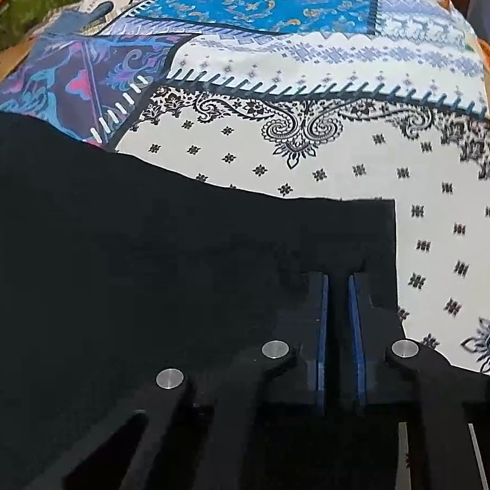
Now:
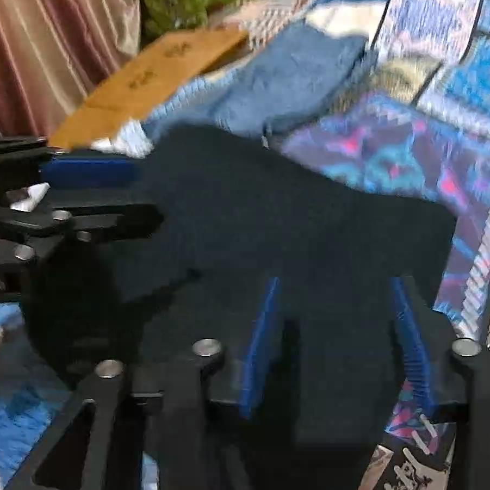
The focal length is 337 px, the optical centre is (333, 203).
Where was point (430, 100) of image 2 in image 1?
[115, 25]
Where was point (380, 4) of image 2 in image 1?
out of view
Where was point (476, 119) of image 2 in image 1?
[157, 26]
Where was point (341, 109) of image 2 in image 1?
hidden
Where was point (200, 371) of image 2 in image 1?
on the gripper
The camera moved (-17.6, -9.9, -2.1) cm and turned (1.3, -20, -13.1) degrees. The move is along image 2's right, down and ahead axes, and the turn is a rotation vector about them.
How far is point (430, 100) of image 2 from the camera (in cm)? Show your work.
Same point in image 1: (115, 25)
Lens distortion: too large to triangulate
Depth ≈ 32.8 cm
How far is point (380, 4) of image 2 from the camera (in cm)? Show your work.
Same point in image 1: out of view, so can't triangulate
Depth ≈ 55.6 cm
